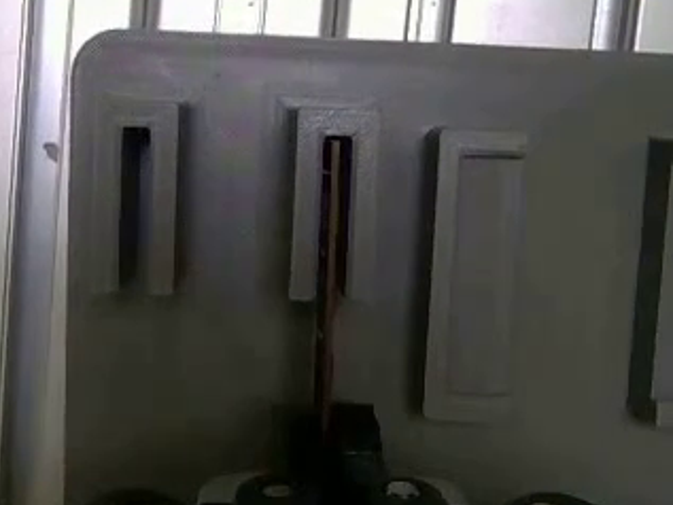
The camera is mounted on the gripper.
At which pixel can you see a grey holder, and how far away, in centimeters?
(213,361), 17.3 cm

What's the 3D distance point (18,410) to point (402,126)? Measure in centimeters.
10.3 cm.

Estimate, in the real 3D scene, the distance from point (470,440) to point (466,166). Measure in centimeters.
5.8 cm.

